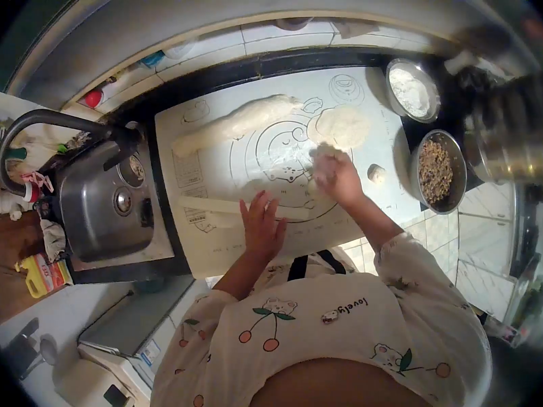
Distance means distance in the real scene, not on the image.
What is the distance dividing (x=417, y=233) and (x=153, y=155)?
1.646 metres

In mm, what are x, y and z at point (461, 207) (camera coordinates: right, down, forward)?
(1551, 50, 1171)

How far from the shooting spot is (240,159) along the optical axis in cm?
46.9

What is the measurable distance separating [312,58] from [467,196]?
1.658 m

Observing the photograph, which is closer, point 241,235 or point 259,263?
point 259,263

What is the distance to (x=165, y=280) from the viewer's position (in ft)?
3.359

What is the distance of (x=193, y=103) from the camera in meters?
0.459

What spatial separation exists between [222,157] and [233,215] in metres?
0.138

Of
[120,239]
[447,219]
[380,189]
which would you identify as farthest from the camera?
[447,219]

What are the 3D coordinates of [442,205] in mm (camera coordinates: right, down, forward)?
(475, 10, 438)

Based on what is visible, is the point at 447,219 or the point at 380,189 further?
the point at 447,219

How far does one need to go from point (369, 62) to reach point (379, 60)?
32 mm

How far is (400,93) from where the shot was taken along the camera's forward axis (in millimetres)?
420

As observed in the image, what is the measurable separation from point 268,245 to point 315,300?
0.533 feet

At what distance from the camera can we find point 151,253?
47.2 centimetres

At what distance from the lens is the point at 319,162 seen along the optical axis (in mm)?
446

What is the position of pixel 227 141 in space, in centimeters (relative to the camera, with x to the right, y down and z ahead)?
(-10.1, -14.2, 45.8)

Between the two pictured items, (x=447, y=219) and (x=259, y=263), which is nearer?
(x=259, y=263)

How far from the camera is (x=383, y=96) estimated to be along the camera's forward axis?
1.486 feet

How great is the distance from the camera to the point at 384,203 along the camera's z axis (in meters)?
0.488

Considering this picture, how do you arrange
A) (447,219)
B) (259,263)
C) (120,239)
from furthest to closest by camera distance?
(447,219) > (120,239) > (259,263)

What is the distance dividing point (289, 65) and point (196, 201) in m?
0.401

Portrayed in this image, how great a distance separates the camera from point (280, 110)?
1.404 feet
